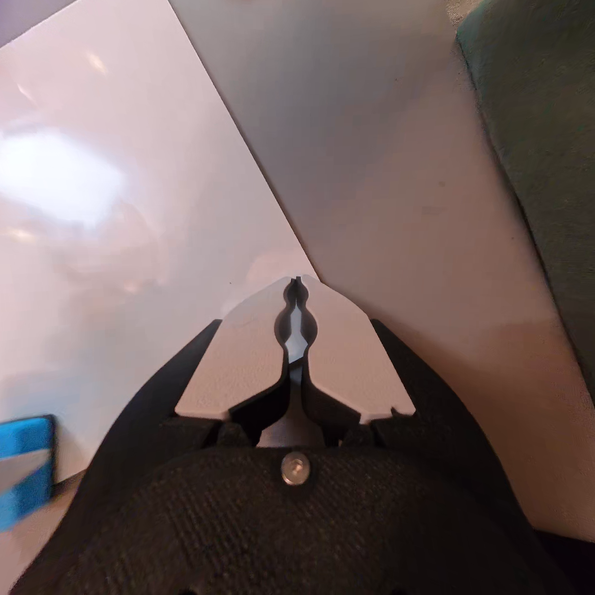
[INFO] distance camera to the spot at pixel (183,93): 18 centimeters
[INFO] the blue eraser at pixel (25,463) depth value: 12 centimeters
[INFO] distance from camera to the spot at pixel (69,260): 17 centimeters
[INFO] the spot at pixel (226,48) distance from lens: 18 centimeters
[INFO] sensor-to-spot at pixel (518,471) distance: 12 centimeters
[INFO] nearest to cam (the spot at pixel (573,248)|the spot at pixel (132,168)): the spot at pixel (573,248)
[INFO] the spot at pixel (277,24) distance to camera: 17 centimeters
